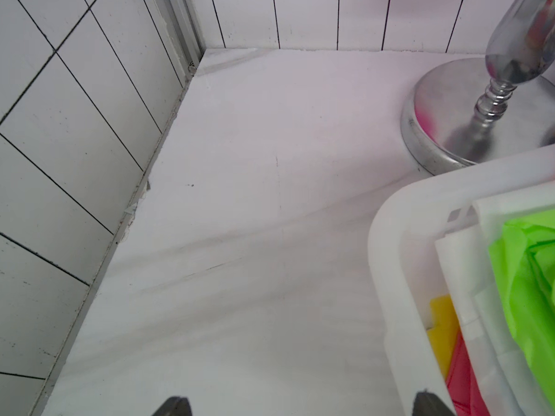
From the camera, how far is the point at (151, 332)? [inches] roughly 9 in
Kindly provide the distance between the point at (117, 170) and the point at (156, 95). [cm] roughly 12 cm
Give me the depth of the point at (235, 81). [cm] roughly 39 cm
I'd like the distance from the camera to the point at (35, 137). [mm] roughly 290 mm
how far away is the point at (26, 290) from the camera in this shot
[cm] roughly 28 cm
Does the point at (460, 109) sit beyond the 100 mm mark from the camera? yes
